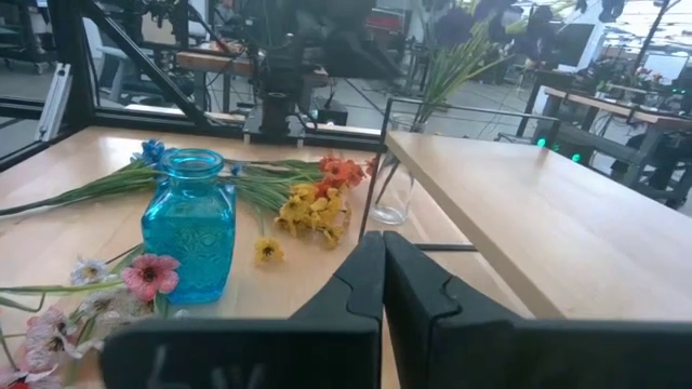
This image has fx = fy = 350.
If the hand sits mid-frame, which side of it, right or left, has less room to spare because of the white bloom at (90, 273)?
left
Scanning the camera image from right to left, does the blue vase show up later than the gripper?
yes
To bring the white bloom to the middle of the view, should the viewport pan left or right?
left
